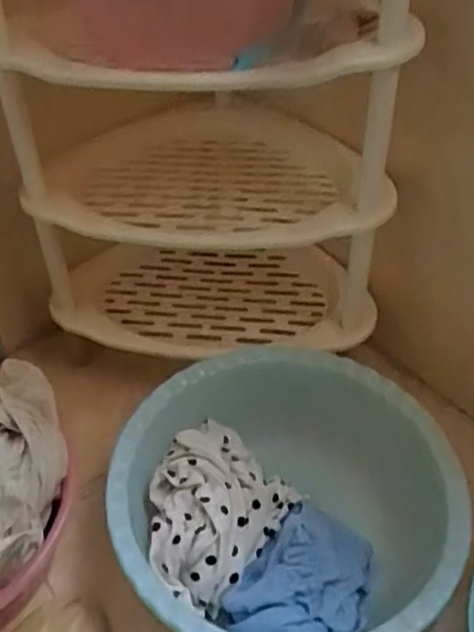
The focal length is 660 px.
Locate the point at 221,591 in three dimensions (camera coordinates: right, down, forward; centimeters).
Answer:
(-1.7, 28.8, 69.9)

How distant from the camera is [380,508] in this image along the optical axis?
795mm

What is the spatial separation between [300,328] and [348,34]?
42.2 centimetres

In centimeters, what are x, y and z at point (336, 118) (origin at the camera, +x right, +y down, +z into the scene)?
(14.0, -27.9, 92.7)

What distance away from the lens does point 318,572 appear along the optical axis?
2.273 feet

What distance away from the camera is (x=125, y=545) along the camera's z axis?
668 mm

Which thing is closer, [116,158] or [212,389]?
[212,389]

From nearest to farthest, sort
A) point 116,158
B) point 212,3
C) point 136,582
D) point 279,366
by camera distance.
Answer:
point 136,582
point 212,3
point 279,366
point 116,158

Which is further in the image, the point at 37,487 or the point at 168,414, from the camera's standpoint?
the point at 168,414

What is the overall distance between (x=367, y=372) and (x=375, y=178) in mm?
243

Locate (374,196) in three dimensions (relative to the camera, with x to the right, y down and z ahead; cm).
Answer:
(15.4, -13.6, 74.7)

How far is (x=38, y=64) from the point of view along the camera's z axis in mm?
627

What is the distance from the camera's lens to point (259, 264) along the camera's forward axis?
103.2 cm

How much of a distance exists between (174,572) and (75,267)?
19.97 inches

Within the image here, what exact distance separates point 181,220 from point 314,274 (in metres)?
0.288

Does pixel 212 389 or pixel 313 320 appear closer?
pixel 212 389

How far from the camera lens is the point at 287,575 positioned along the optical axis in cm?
69.6

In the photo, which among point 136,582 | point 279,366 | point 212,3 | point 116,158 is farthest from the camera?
point 116,158

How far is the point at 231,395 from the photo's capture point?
83.6 cm

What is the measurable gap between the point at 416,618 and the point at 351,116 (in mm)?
633

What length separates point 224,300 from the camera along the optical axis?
99.2cm

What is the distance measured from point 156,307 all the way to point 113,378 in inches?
4.90

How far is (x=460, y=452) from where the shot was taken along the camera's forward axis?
89.9cm
